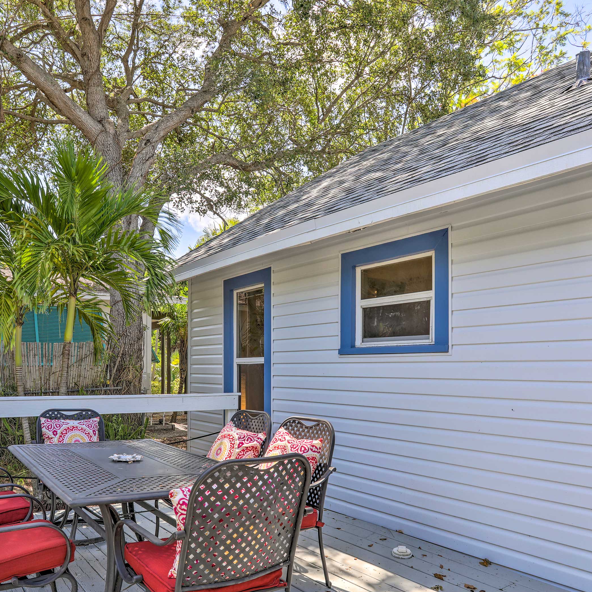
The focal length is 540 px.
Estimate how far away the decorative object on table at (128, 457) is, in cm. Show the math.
Endpoints: (109, 457), (142, 458)
True size ~ 20.1 cm
Size in the image = sqrt((142 - 109)**2 + (458 - 457)**2) = 33 px
Distance = focal length * true size / size in the image = 540 * 20.1 / 33 = 328.9 cm
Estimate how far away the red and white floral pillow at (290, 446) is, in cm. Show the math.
Endpoints: (270, 443), (320, 458)
True size ~ 31.9 cm
Size in the image = sqrt((320 - 270)**2 + (458 - 443)**2) = 52 px
Distance = focal length * true size / size in the image = 540 * 31.9 / 52 = 331.3 cm
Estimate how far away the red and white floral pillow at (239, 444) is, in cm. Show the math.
Endpoints: (215, 439), (260, 453)
True size ~ 29.3 cm
Size in the image = sqrt((260 - 215)**2 + (453 - 439)**2) = 47 px
Distance = focal length * true size / size in the image = 540 * 29.3 / 47 = 336.6 cm
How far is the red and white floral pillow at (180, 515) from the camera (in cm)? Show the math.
Endpoints: (184, 486), (169, 577)
True size ~ 36.2 cm
Size in the image = sqrt((184 - 169)**2 + (577 - 486)**2) = 92 px
Distance = focal length * true size / size in the image = 540 * 36.2 / 92 = 212.5 cm
